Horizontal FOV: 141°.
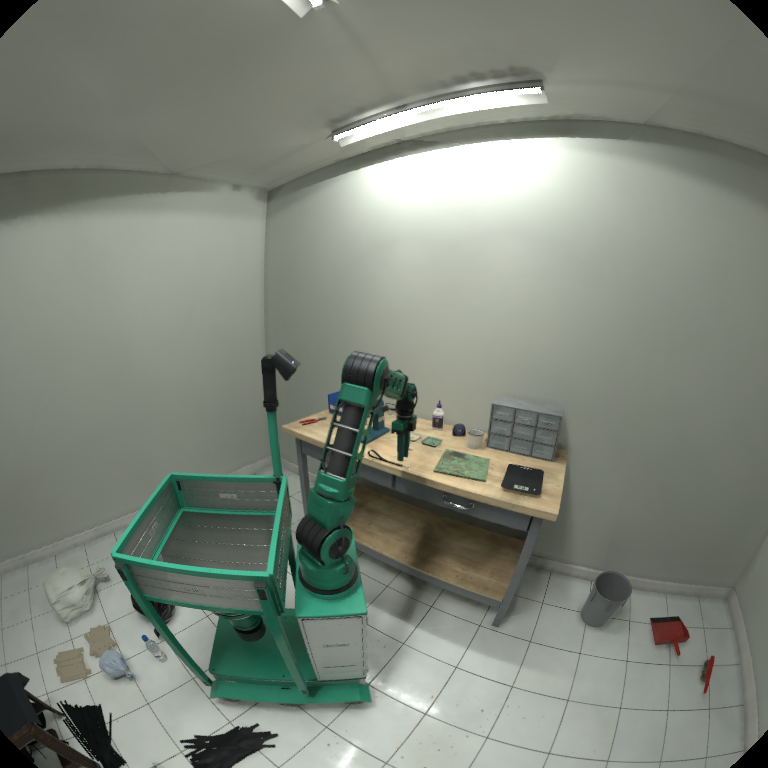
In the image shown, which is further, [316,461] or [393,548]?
[316,461]

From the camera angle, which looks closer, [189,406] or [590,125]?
[590,125]

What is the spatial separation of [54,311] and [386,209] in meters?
2.33

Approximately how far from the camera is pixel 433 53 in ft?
2.46

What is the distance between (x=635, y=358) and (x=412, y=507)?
1653mm

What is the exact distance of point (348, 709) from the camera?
0.81 m

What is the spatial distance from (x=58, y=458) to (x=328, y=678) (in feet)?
7.14

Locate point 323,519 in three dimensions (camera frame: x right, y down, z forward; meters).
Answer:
(-0.149, 0.335, 0.711)

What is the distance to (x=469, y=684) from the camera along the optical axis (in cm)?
91.9

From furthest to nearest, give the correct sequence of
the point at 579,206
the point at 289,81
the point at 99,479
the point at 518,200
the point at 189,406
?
1. the point at 189,406
2. the point at 99,479
3. the point at 518,200
4. the point at 579,206
5. the point at 289,81

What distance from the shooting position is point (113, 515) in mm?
1621

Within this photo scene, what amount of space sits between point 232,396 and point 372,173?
212.6cm

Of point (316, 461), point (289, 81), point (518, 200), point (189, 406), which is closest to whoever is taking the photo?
point (289, 81)

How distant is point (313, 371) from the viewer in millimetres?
2429

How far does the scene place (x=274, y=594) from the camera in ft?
1.94

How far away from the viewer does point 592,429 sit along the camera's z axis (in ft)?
4.46

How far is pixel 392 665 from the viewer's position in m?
1.06

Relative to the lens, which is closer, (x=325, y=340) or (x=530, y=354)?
(x=530, y=354)

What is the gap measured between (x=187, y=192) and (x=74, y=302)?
119.6 cm

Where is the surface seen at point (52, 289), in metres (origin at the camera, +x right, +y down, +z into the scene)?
(-2.139, -0.610, 1.114)

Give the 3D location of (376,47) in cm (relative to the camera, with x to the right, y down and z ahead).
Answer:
(-3.0, -136.0, 72.6)

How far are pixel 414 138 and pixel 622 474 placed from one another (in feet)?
7.66

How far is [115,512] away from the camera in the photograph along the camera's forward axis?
1.64m
